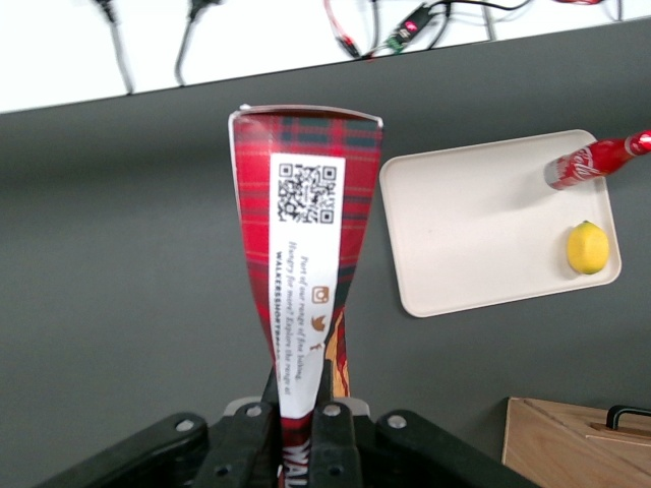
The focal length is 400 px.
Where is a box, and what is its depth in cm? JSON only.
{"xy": [306, 234], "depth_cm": 10.2}
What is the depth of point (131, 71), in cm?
65.1
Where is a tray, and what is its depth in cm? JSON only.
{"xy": [478, 225], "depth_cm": 65.4}
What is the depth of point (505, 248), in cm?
65.4
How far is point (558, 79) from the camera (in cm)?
67.2
